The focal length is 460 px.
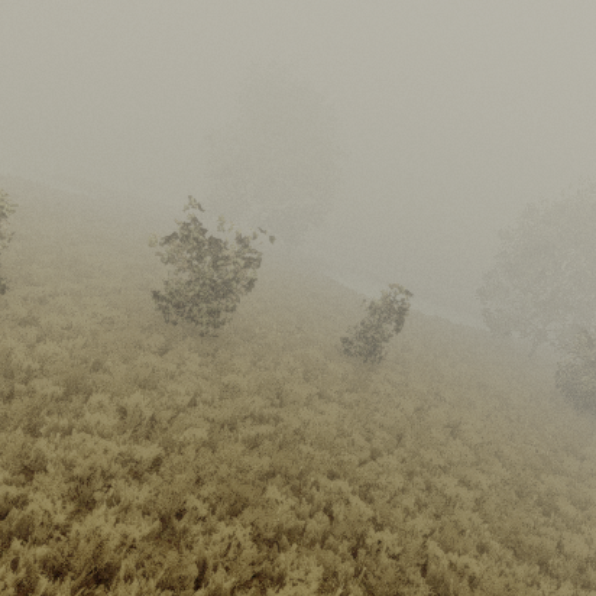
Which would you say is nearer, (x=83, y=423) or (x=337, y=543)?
(x=337, y=543)

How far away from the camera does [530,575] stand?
7651 mm

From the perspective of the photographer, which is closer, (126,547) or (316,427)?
(126,547)

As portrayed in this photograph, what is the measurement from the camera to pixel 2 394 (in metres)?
8.75

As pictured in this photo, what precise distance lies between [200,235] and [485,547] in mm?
10418

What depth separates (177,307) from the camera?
570 inches

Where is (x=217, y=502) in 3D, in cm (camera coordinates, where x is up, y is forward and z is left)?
(-313, 725, 118)

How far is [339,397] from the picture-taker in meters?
13.5

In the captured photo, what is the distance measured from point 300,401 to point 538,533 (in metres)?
6.05

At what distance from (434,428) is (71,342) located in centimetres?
933

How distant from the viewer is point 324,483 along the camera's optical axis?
8449 millimetres

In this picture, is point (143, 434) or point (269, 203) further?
point (269, 203)

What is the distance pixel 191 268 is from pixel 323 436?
6.80 metres

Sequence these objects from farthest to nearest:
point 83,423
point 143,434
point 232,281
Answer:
point 232,281 → point 143,434 → point 83,423

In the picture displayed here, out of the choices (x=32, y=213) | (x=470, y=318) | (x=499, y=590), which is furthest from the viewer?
(x=470, y=318)

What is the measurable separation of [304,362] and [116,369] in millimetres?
6024

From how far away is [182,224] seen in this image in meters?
13.2

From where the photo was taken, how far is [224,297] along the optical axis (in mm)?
14734

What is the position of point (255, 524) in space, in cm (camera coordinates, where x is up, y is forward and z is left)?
(-317, 660, 56)

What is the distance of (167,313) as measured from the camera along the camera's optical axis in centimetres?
1365

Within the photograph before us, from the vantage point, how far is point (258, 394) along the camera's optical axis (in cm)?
1146

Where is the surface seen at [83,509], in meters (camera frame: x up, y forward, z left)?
(-2.91, 6.74, 2.89)

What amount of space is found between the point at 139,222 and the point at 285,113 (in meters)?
18.3
